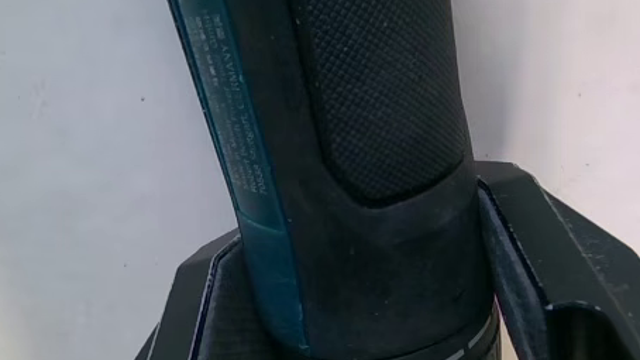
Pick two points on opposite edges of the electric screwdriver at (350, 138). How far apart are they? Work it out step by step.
Real size ≈ 3.4 cm
Endpoints: (218, 157), (465, 122)
Size in pixels = √((465 − 218)² + (157 − 122)²) = 249 px
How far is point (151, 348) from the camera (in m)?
0.07
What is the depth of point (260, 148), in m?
0.07
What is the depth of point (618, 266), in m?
0.06
